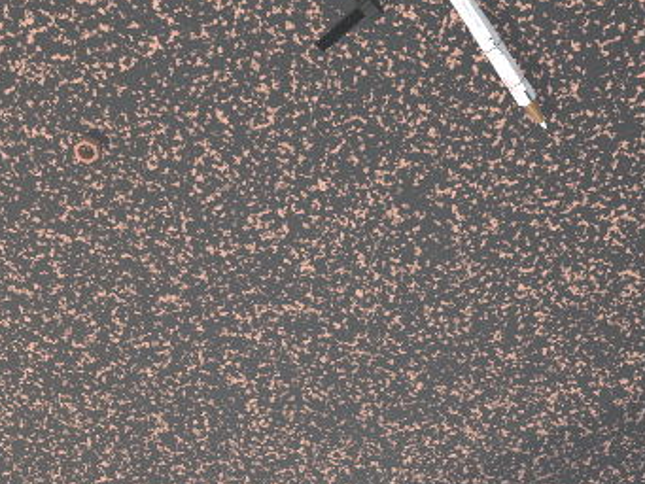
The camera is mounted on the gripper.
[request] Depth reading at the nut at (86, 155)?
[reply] 0.401 m from the camera.
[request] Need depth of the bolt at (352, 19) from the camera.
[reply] The depth is 0.358 m.
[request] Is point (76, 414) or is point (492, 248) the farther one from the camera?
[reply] It would be point (76, 414).
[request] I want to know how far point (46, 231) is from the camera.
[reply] The camera is 0.424 m from point (46, 231).
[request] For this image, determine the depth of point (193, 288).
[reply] Roughly 0.437 m from the viewpoint.
